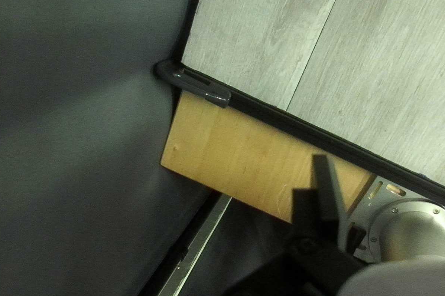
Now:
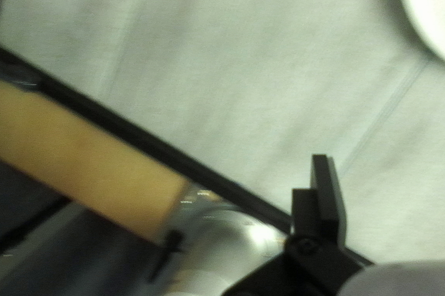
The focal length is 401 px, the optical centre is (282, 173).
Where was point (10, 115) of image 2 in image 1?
[193, 133]
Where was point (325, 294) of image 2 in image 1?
on the gripper
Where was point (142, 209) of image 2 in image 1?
hidden
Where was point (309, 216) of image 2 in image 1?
on the gripper
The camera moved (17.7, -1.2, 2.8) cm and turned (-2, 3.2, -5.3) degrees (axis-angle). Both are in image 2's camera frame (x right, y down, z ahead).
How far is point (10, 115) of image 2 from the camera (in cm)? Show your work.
Match in image 1: (193, 133)
Lens distortion: small
With the camera's turn undone = (193, 133) rotated by (2, -3.2, 5.3) degrees = (174, 109)
Shift in x = 174 - 10 = 164 px
Pixels from centre = 174 - 282 = -108 px
Depth = (focal length * move right - pixels from centre * move ahead) / shift = (401 * 17.7 - (-108) * 2.8) / 164 = (7097.7 - (-302.4)) / 164 = 7400.1 / 164 = 45.1 cm
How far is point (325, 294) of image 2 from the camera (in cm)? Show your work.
Match in image 1: it moves with the camera, so can't triangulate
Depth by eye: about 9.3 cm
